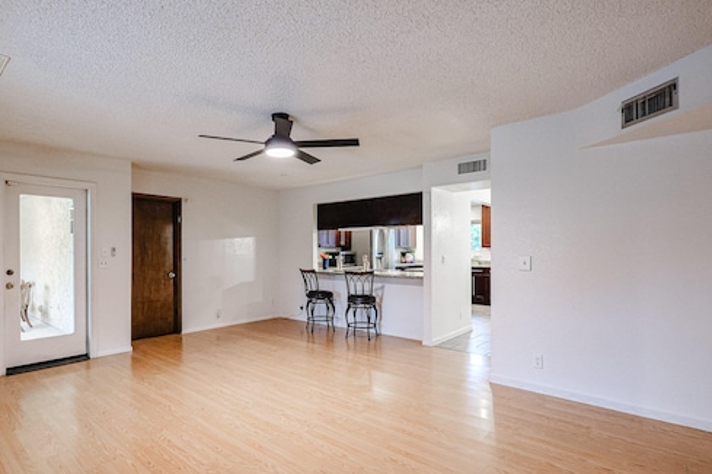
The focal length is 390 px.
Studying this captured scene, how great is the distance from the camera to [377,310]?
6094mm

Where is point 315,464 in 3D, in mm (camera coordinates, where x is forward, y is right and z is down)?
(2310, -259, 1397)

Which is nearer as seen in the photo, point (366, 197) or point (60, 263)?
point (60, 263)

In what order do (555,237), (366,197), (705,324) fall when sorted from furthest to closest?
(366,197) → (555,237) → (705,324)

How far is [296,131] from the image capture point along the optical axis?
381 cm

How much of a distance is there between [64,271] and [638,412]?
5806 mm

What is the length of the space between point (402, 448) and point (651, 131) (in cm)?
284

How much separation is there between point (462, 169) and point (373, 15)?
3.30 m

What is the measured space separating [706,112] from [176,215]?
5.90m

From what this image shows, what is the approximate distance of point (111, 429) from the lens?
2.61m

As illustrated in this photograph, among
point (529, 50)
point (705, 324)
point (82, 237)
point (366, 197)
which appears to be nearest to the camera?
point (529, 50)

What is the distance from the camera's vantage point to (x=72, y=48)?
2.14m

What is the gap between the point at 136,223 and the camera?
541 centimetres

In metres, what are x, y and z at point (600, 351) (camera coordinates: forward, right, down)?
(3.41, 1.99, 0.95)

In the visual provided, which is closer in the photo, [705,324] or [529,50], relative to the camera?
[529,50]

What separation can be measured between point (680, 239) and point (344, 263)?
511 centimetres

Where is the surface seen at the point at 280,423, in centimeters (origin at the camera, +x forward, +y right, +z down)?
(284, -58, 142)

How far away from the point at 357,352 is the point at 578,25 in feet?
12.8

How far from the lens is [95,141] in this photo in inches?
154

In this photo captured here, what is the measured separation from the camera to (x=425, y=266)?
17.7ft

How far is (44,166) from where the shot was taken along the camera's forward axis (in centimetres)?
404

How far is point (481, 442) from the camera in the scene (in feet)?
8.79

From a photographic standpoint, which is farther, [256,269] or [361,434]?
[256,269]
